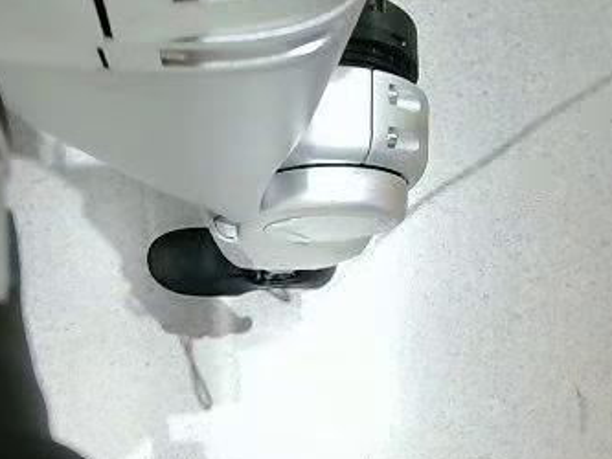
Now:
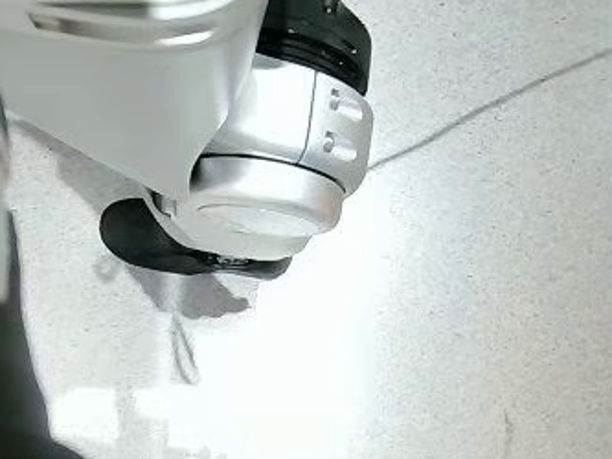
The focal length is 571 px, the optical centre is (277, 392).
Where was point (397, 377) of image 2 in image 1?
[459, 366]
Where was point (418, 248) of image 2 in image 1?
[461, 233]
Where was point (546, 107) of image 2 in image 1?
[574, 71]
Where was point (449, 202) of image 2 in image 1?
[487, 182]
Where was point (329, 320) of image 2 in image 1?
[381, 318]
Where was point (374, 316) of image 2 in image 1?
[426, 308]
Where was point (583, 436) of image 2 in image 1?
out of view
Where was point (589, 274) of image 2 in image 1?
out of view
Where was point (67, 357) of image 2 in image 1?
[130, 392]
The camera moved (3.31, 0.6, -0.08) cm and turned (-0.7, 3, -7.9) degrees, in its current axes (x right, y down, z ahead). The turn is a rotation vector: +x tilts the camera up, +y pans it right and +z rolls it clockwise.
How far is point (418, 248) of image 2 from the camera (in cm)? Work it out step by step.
Same point in image 1: (461, 233)
Lens distortion: small
Corrected for the turn = (461, 233) rotated by (0.7, -3, 7.9) degrees = (449, 253)
Disparity in x = 449 - 418 = 31 px
Pixels from centre = 449 - 277 = 172 px
Depth = (focal length * move right - pixels from centre * move ahead) / disparity = (571 * 3.31 - 172 * (-0.08)) / 31 = (1890.01 - (-13.76)) / 31 = 1903.77 / 31 = 61.4 cm
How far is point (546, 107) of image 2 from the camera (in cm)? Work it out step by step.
Same point in image 1: (574, 71)
Lens distortion: too large to triangulate
Estimated depth ≈ 62.0 cm
